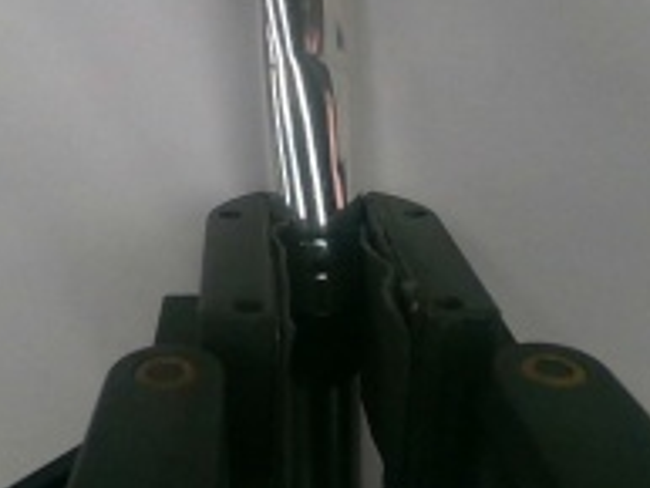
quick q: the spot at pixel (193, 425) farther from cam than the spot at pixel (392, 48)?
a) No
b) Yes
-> a
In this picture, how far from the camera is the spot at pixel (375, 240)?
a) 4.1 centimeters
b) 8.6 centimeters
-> b
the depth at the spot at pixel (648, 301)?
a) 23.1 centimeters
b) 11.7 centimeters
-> b
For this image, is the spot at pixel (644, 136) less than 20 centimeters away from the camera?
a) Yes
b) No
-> a
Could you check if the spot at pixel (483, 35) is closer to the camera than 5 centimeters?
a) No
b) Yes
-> a
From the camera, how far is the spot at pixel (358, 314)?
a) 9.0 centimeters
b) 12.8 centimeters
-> a
